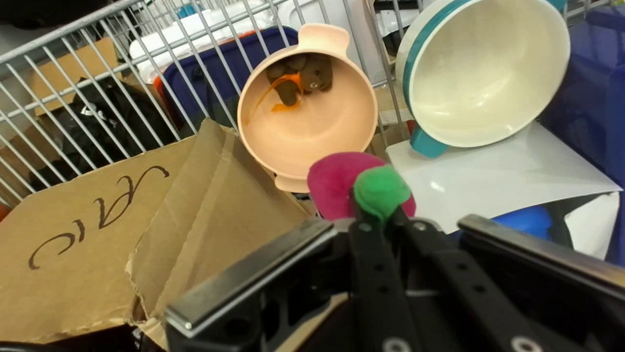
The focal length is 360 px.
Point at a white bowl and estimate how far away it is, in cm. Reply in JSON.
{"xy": [489, 69], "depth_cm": 33.4}
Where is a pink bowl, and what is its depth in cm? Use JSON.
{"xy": [318, 132], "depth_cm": 35.6}
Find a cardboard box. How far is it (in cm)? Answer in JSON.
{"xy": [209, 225], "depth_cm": 26.4}
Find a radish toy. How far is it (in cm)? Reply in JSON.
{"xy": [343, 184], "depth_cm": 17.8}
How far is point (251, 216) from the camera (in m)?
0.31
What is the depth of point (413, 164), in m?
0.34
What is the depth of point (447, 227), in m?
0.28
